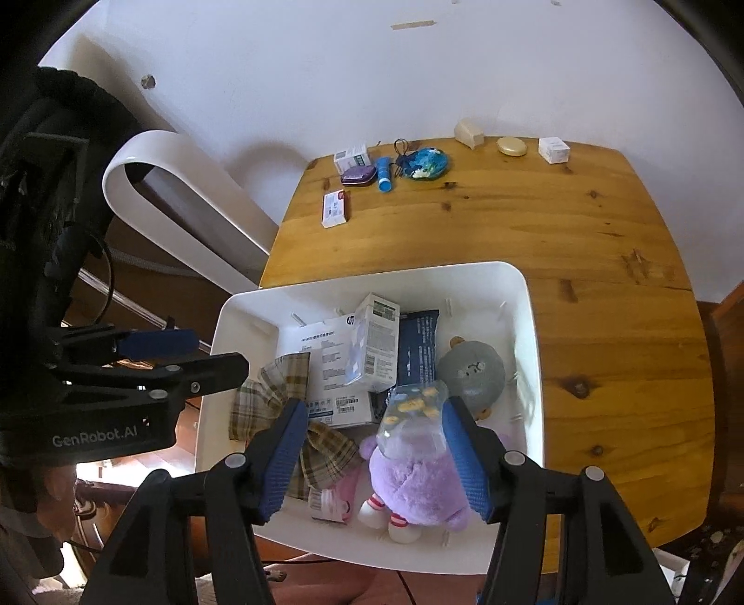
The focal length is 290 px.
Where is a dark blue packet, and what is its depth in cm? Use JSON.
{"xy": [416, 345], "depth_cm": 26.4}
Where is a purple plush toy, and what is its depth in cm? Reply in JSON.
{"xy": [414, 480], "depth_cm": 18.7}
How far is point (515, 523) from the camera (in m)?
0.050
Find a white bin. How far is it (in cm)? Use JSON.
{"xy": [484, 298], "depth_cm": 26.1}
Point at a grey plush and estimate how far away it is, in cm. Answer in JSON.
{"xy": [470, 373], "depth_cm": 24.2}
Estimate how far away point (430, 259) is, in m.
0.341
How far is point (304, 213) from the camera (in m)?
0.449
